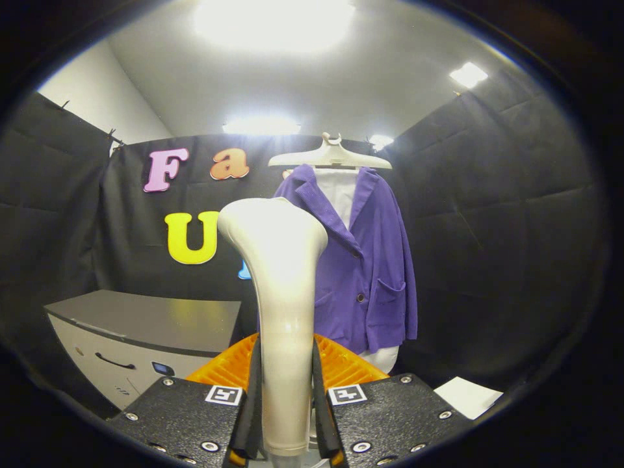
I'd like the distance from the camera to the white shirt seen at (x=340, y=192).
about 579 mm

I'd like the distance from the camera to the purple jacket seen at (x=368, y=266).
about 525 mm

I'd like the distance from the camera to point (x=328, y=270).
about 518 mm

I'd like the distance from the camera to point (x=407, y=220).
about 1101 mm

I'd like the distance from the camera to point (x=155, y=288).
about 833 mm

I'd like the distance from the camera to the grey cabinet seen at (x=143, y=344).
about 226 mm

